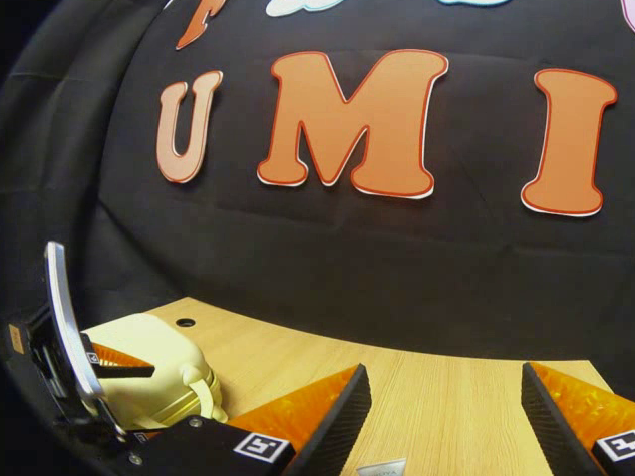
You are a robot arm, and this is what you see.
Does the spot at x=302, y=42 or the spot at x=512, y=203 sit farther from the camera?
the spot at x=302, y=42

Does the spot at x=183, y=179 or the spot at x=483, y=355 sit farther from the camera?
the spot at x=183, y=179

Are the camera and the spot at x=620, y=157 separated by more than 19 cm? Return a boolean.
true

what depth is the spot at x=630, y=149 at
about 33.0 cm

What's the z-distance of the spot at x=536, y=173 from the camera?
about 42.0 cm

